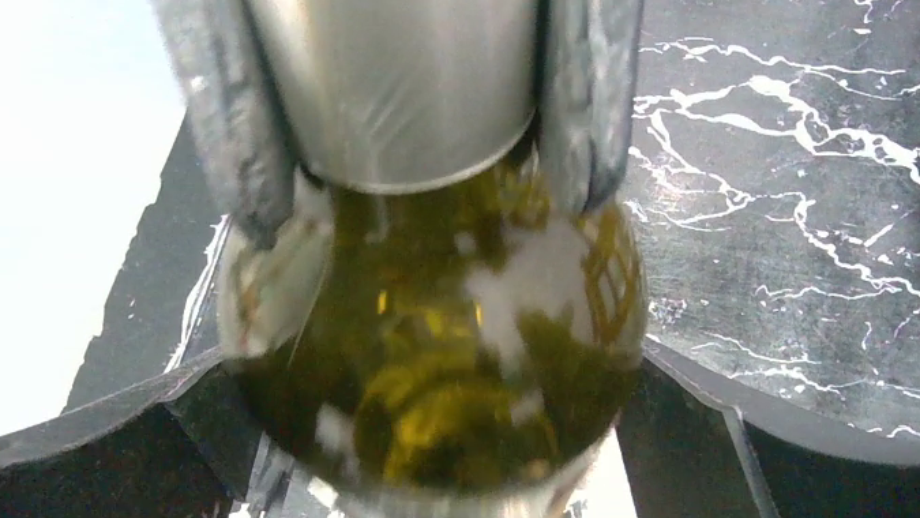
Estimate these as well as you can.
Are my fingertips within 5 cm of the bottle at [435, 314]?
No.
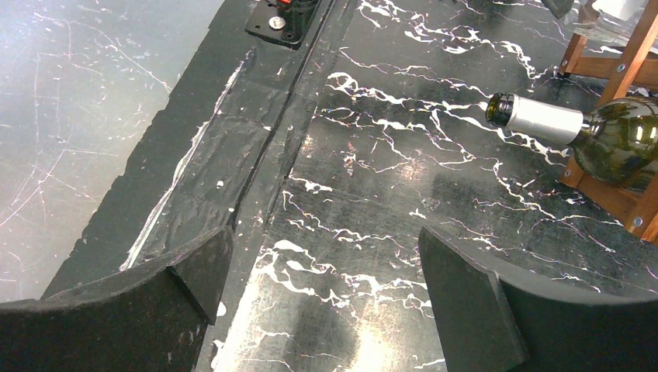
Are my fingertips within 50 cm of the bottle at [611, 137]?
Yes.
